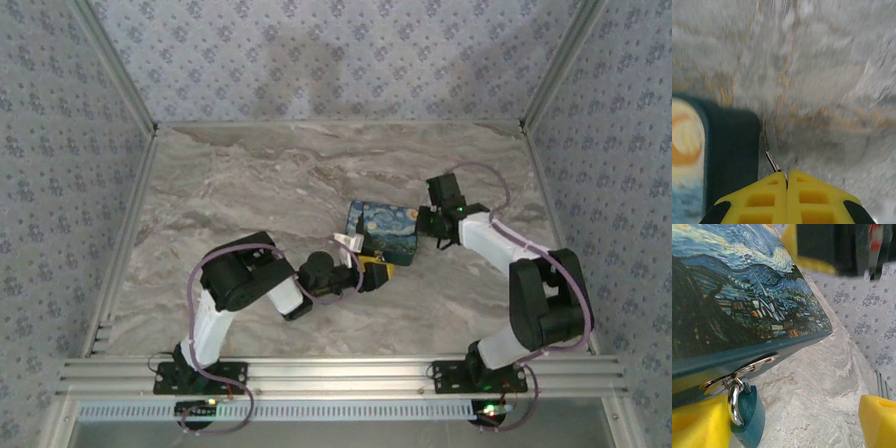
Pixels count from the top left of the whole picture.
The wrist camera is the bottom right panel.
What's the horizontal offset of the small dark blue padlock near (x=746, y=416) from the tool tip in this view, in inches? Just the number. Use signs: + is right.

-1

